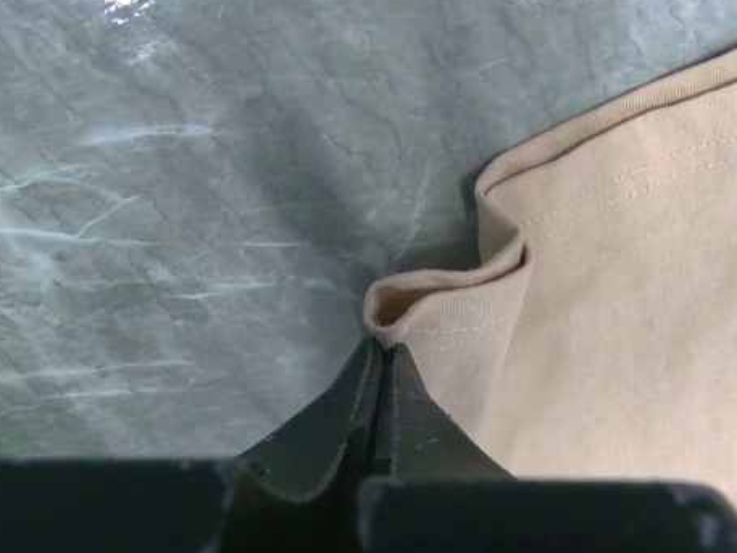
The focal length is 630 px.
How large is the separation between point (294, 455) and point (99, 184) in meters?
0.094

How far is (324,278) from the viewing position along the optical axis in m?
0.168

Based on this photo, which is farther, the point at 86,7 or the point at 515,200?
the point at 515,200

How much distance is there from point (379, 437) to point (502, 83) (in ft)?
0.305

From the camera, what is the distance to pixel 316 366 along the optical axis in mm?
184

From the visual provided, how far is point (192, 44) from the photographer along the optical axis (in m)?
0.134

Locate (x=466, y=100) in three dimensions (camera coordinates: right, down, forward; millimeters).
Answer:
(23, -42, 148)

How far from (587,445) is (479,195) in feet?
0.370

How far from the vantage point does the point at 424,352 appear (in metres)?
0.157

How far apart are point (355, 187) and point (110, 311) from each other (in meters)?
0.070

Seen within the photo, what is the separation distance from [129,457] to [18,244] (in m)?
0.074

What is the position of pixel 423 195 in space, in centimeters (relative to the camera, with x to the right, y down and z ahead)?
(1.4, -2.0, 16.0)

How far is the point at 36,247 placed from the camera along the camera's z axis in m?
0.153

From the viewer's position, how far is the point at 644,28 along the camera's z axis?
0.473 ft

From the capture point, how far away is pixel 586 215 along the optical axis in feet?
0.552

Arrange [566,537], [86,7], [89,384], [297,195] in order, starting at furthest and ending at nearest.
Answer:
[89,384] > [297,195] > [86,7] > [566,537]

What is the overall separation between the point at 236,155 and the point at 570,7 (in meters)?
0.083

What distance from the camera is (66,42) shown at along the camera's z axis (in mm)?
131

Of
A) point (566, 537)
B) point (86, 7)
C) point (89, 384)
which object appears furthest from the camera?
point (89, 384)

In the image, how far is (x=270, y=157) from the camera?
5.87 inches

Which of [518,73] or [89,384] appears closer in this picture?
[518,73]

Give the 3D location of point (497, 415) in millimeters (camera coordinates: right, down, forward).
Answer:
(42, 45, 202)

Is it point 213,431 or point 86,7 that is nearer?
point 86,7
